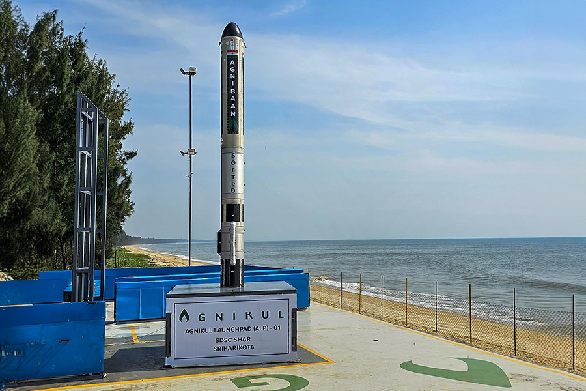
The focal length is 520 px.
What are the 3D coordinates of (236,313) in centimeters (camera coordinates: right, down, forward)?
(-142, 295, 1309)

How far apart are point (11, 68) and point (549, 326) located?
1344 inches

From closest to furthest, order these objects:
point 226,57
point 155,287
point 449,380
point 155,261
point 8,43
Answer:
point 449,380 < point 226,57 < point 155,287 < point 8,43 < point 155,261

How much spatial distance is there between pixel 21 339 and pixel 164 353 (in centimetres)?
403

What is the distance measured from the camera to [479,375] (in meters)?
12.0

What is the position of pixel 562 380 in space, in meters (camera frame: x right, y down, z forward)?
(6.04, 4.14, 11.76)

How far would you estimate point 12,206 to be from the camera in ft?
102

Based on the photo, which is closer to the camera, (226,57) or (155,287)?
(226,57)

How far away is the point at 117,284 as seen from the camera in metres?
19.6

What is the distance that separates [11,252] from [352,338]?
2518cm

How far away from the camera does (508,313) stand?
3103cm

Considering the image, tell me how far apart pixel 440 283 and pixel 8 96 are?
41.5m

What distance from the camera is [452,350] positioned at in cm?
1471

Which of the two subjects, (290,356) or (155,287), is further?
(155,287)

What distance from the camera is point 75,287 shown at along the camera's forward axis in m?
14.1

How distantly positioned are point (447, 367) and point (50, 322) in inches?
369

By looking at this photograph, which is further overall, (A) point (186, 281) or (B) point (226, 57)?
(A) point (186, 281)

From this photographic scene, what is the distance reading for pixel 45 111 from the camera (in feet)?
113

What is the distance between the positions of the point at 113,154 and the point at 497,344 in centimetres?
3106

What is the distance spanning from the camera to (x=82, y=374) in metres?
11.9

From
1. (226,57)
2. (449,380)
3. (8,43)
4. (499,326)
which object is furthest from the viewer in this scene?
(8,43)

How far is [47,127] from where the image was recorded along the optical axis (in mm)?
34281

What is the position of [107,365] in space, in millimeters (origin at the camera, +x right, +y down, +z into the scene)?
(-4643, 4267, 13133)
